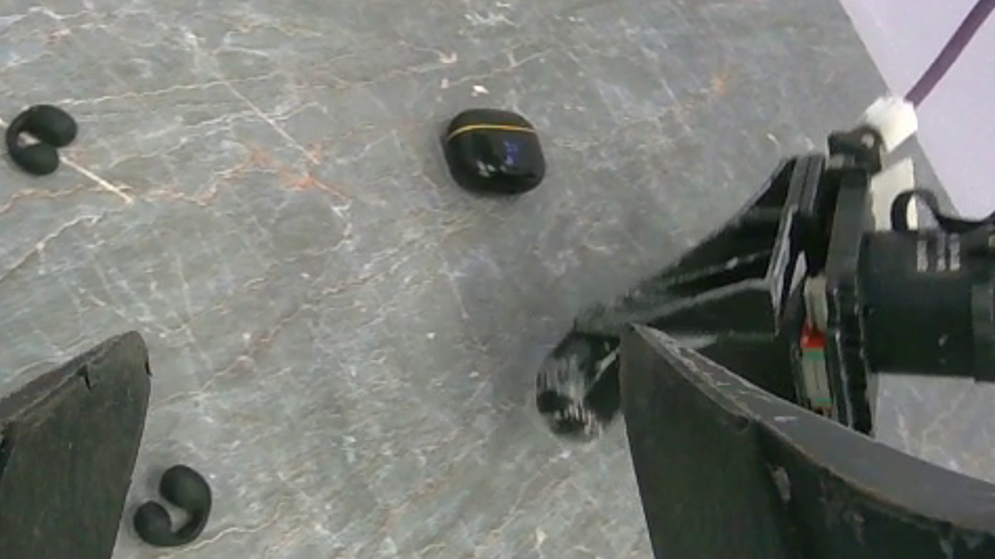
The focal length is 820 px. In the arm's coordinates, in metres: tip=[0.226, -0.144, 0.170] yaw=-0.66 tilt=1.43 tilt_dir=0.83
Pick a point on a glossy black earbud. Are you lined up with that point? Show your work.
Glossy black earbud: pixel (183, 488)
Spot straight below the gripper: (162, 516)
Error right in the picture ≈ 0.005 m
Error up in the picture ≈ 0.009 m
Picture right, in the arm's axes = (cos(yaw), sin(yaw)) = (cos(-0.66), sin(-0.66)) = (0.790, -0.613)
Picture up, in the arm's axes = (-sin(yaw), cos(yaw)) = (0.613, 0.790)
Move = error right · picture right + error up · picture up = 0.005 · (0.790, -0.613) + 0.009 · (0.613, 0.790) = (0.009, 0.004) m
New position = tip + move = (0.226, -0.144) + (0.009, 0.004) = (0.235, -0.140) m
Distance to move = √(0.009² + 0.004²) = 0.010 m
Lined up (within 0.02 m)? 0.010 < 0.02, so yes
